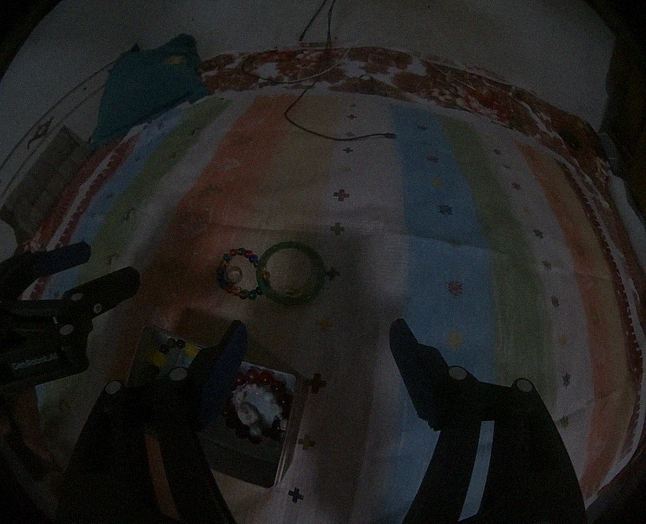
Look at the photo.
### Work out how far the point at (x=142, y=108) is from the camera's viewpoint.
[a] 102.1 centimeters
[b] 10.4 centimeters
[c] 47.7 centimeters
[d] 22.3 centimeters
[c]

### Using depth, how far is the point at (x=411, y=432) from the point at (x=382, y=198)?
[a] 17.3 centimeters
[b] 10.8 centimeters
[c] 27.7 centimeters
[c]

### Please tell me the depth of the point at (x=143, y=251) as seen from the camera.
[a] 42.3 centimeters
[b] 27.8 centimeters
[b]

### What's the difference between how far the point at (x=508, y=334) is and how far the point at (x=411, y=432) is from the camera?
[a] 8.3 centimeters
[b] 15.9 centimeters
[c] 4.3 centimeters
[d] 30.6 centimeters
[c]

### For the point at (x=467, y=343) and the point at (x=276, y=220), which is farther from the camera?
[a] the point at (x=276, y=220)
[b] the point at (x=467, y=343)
[a]

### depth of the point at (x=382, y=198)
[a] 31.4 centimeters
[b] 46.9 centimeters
[a]

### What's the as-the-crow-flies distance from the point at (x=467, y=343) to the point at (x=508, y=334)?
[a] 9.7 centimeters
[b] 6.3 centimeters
[b]

